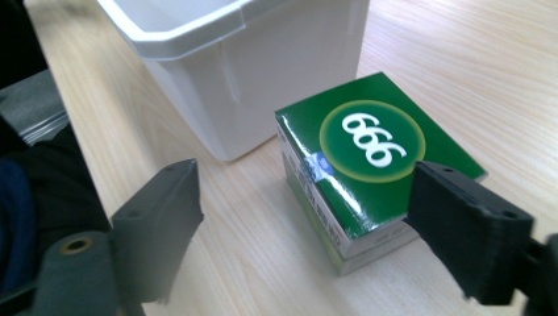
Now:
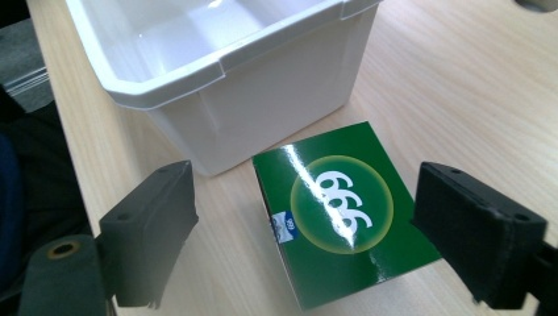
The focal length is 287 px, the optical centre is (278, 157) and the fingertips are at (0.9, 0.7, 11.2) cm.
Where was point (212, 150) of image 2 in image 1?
[231, 125]
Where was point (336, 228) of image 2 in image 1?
[370, 160]
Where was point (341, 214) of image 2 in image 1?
[373, 147]
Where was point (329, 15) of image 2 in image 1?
out of view
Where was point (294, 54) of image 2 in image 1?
[305, 13]
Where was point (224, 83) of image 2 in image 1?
[243, 38]
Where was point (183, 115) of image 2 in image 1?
[204, 73]
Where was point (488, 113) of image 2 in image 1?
[491, 77]
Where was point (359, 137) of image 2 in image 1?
[377, 84]
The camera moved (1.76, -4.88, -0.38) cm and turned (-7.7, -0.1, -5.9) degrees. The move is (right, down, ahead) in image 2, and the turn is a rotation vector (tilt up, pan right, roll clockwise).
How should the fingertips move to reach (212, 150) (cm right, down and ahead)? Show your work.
Same point in image 1: (231, 125)
Lens distortion: small
Corrected for the turn = (231, 125) rotated by (7.7, 0.1, 5.9) degrees = (236, 80)
Parallax in y = 80 - 150 = -70 px
Pixels from centre = 80 - 157 = -77 px
Depth = (focal length × move down - pixels from centre × move ahead) / parallax = (287 × (-4.88) - (-77) × (-0.38)) / (-70) = (-1400.56 - 29.26) / (-70) = -1429.82 / (-70) = 20.4 cm
Right of the camera = (x - centre x) × depth / focal length = (212 - 278) × 20.4 / 287 = -4.7 cm
Down from the camera = (y - centre y) × depth / focal length = (150 - 157) × 20.4 / 287 = -0.5 cm
Offset = (right, down, depth) - fingertips = (-4.7, -0.5, 20.4) - (0.9, 0.7, 11.2) = (-5.6, -1.2, 9.2) cm
Between the fingers? no
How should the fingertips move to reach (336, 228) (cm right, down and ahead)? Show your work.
Same point in image 1: (370, 160)
Lens distortion: small
Corrected for the turn = (370, 160) rotated by (7.7, 0.1, 5.9) degrees = (372, 131)
Parallax in y = 131 - 228 = -97 px
Pixels from centre = 131 - 157 = -26 px
Depth = (focal length × move down - pixels from centre × move ahead) / parallax = (287 × (-4.88) - (-26) × (-0.38)) / (-97) = (-1400.56 - 9.88) / (-97) = -1410.44 / (-97) = 14.5 cm
Right of the camera = (x - centre x) × depth / focal length = (336 - 278) × 14.5 / 287 = 2.9 cm
Down from the camera = (y - centre y) × depth / focal length = (228 - 157) × 14.5 / 287 = 3.6 cm
Offset = (right, down, depth) - fingertips = (2.9, 3.6, 14.5) - (0.9, 0.7, 11.2) = (2.0, 2.9, 3.3) cm
Between the fingers? no
